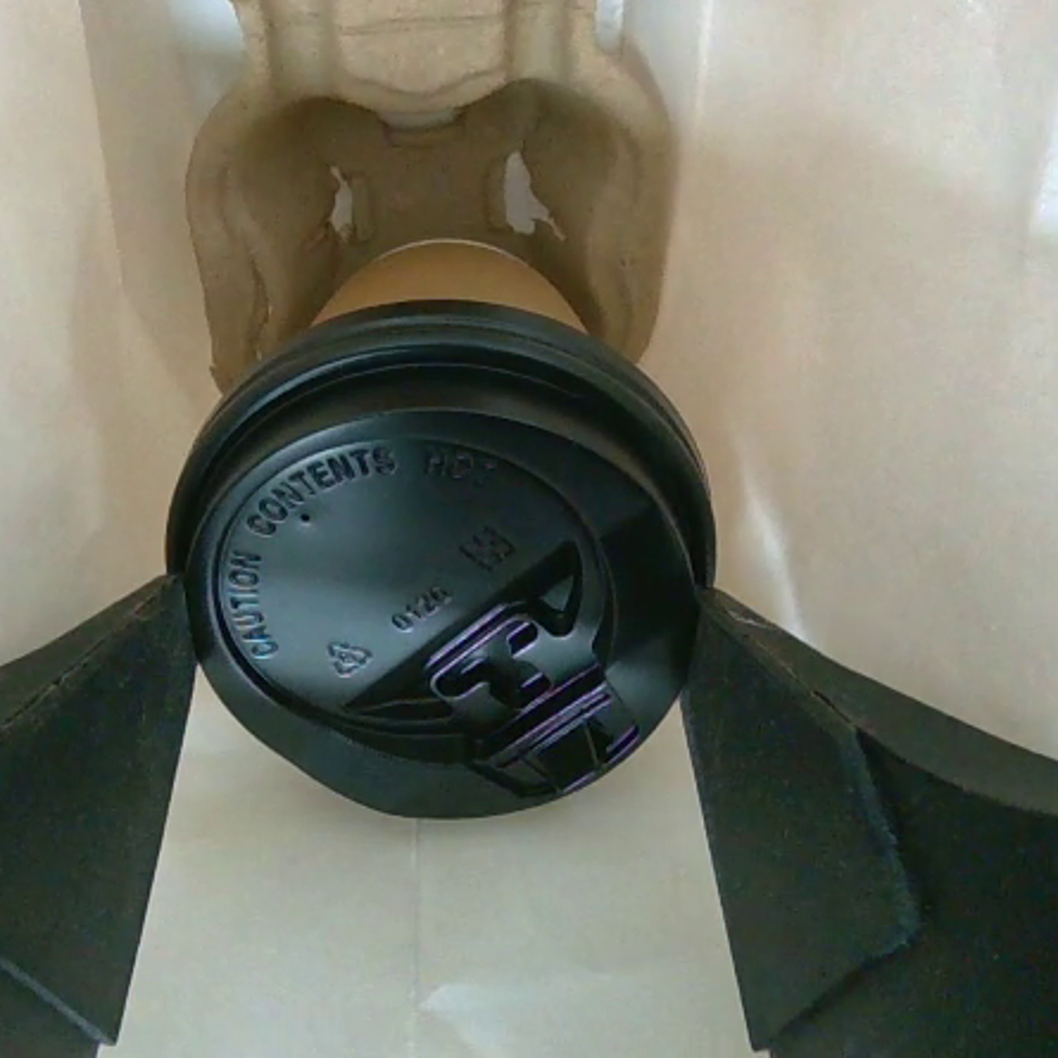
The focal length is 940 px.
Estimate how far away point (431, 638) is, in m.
0.141
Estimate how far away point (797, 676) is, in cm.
10.1
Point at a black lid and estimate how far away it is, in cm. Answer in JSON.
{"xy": [441, 524], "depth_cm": 13.2}
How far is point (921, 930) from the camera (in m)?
0.071
